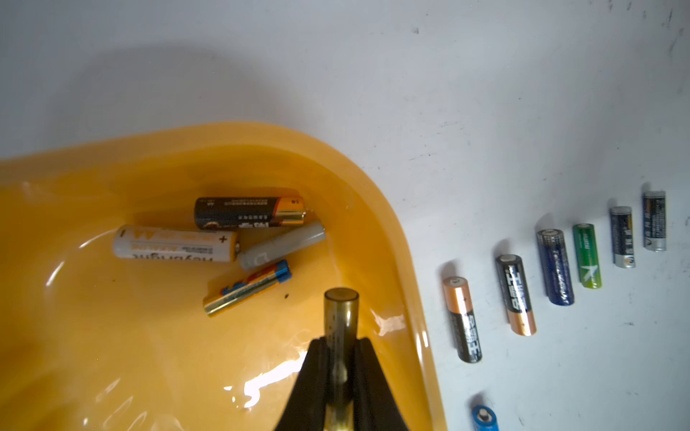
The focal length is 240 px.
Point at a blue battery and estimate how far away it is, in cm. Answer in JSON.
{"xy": [550, 237], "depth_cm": 15.8}
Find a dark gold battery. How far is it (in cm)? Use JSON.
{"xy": [456, 288], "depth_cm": 14.4}
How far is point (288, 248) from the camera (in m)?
0.123
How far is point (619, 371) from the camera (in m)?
0.192
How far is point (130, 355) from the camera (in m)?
0.118
